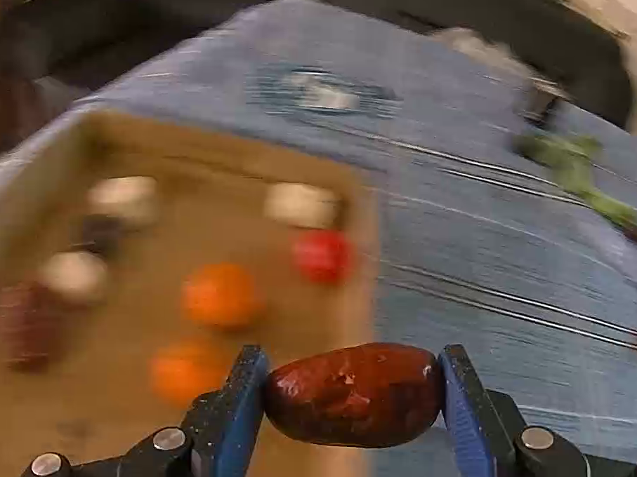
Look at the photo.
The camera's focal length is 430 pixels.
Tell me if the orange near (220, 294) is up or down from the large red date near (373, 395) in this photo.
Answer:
Up.
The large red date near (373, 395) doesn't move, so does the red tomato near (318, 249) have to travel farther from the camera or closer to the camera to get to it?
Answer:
Closer.
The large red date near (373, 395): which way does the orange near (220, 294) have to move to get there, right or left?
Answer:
Right.
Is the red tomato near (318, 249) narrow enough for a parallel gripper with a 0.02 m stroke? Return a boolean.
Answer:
False
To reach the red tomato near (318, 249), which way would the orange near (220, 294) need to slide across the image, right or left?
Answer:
Right.
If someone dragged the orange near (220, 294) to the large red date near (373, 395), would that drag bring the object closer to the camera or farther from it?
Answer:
Closer.
